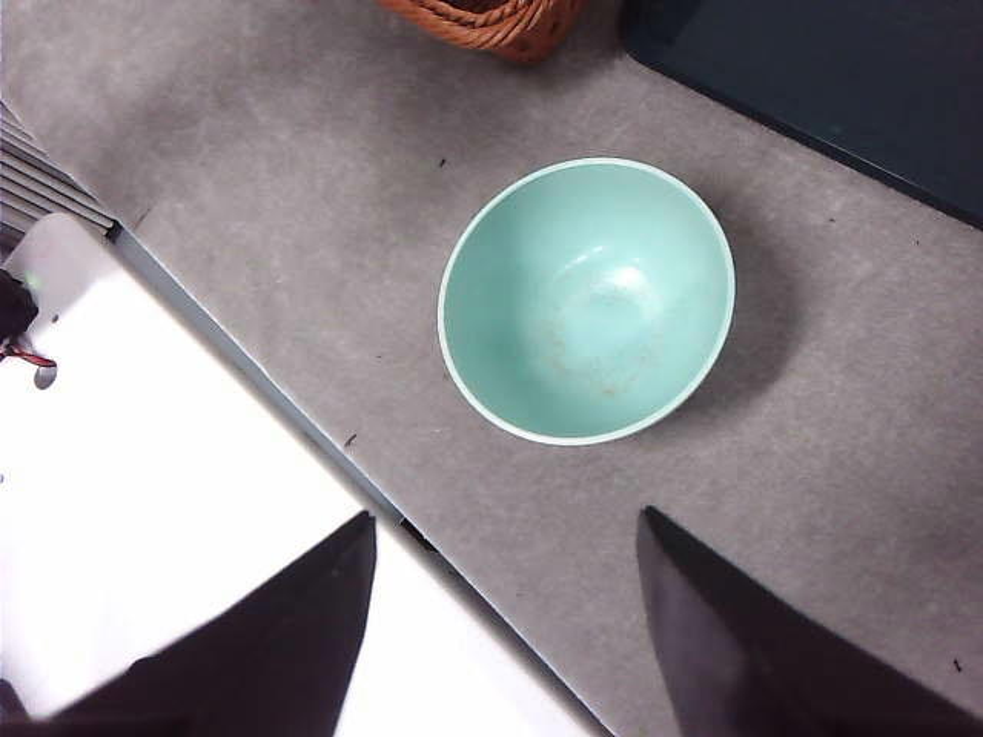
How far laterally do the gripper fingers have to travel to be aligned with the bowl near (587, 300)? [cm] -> right: 4.0 centimeters
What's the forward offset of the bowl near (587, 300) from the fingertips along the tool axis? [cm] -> 21.5 centimeters
